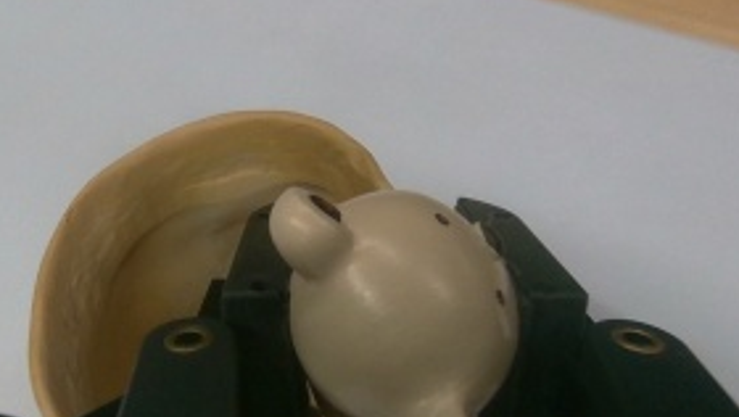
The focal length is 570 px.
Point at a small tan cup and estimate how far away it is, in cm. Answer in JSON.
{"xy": [141, 249], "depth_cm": 10.1}
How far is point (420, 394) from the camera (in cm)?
7.1
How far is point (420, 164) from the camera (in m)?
0.203
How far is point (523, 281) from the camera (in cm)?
8.0
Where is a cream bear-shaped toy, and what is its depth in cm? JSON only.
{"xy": [405, 320], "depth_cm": 7.1}
